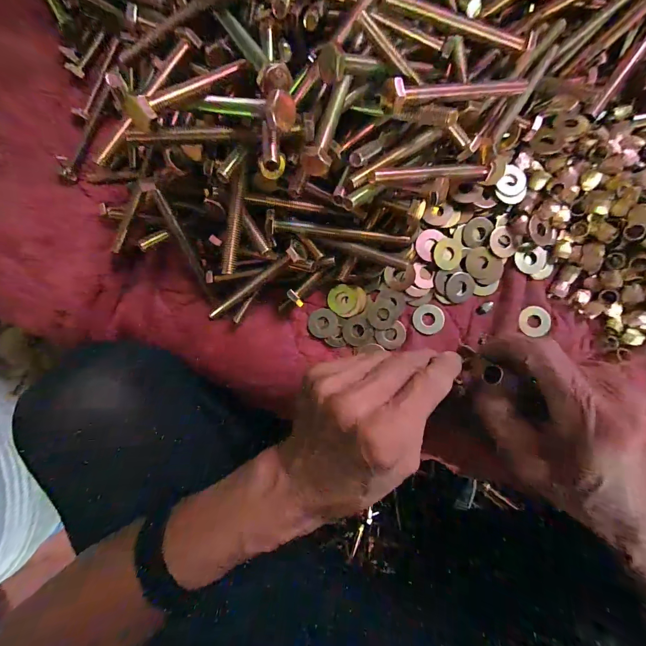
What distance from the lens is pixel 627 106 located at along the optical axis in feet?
0.819

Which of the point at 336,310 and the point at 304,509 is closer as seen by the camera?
the point at 304,509

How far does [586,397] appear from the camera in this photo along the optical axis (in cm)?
15.9

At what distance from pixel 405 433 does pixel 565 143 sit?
25.2 cm

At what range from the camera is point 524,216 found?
0.244 metres

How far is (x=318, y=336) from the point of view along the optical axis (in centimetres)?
27.1

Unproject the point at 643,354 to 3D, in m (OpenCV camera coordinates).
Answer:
(0.247, 0.024, 0.247)

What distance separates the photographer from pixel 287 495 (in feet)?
0.653

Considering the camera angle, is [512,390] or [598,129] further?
[598,129]

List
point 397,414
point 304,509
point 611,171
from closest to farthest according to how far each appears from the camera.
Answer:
point 397,414, point 304,509, point 611,171

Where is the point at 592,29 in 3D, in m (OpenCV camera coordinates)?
(0.200, -0.218, 0.238)

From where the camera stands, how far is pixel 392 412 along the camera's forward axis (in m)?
0.170

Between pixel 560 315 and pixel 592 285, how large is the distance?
0.032 metres

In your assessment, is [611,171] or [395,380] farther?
[611,171]

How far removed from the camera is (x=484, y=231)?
25.5 centimetres

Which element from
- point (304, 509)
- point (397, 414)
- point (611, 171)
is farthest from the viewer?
point (611, 171)

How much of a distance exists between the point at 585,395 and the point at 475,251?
0.439 ft

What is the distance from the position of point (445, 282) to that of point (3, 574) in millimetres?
661

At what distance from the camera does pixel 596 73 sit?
0.787ft

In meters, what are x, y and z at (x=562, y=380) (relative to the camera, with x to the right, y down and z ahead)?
(0.125, 0.030, 0.168)

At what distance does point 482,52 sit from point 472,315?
0.195 metres

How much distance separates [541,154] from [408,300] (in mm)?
150

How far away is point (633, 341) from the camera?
24.8 cm
